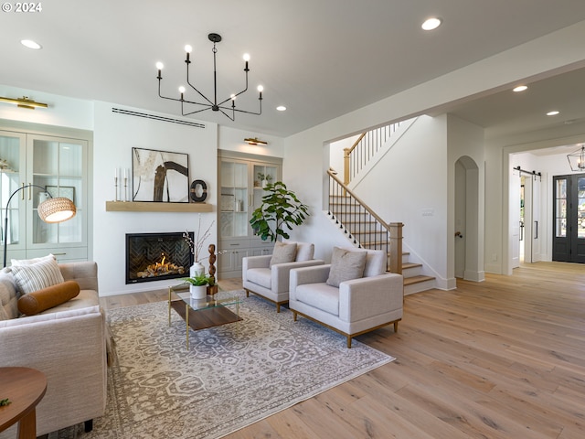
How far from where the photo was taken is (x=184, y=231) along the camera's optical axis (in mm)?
5270

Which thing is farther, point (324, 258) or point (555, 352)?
point (324, 258)

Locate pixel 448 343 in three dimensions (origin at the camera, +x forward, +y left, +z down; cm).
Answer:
(296, -157, 125)

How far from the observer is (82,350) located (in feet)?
5.34

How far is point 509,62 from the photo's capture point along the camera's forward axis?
301 centimetres

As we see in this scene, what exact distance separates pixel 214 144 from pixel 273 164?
1.49 meters

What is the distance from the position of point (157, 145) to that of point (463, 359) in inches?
203

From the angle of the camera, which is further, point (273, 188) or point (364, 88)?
point (273, 188)

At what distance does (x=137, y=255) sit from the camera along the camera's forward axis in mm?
4953

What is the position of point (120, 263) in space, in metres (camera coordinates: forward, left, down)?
(4.74, 2.78, 0.71)

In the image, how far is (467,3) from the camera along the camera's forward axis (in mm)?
2365

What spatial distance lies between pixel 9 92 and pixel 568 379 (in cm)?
709

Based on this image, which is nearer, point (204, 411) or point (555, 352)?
point (204, 411)

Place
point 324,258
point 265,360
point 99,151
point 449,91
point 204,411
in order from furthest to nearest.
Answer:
point 324,258
point 99,151
point 449,91
point 265,360
point 204,411

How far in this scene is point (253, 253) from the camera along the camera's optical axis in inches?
248

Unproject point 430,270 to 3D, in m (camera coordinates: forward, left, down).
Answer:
(5.29, -2.49, 0.91)

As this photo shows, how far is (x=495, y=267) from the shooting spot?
21.3 feet

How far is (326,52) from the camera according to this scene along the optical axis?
3.12m

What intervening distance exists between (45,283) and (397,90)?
451 centimetres

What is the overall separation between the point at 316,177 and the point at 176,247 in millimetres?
2911

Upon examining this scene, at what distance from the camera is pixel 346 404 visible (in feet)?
6.59

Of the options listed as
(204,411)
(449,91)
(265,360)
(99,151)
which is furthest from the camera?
(99,151)

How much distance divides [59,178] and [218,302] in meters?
3.51
